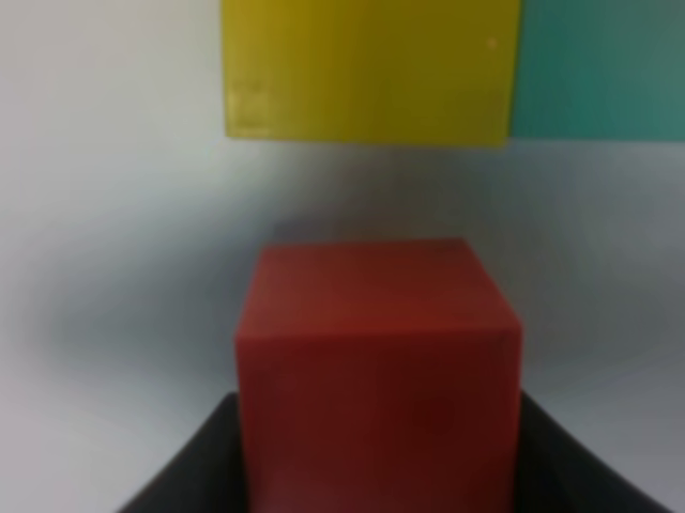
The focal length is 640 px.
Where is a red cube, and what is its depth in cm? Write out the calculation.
Location: (374, 353)
Edges: (239, 376), (519, 376)
Size in the image = 519 - 239 = 280 px
Physical size ≈ 4.4 cm
Distance from the camera = focal length × physical size / size in the image = 640 × 4.4 / 280 = 10.1 cm
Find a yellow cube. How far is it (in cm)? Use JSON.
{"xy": [369, 68], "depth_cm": 9.2}
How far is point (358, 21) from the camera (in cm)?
9.0
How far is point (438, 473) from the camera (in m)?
0.105
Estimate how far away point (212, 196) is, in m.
0.134
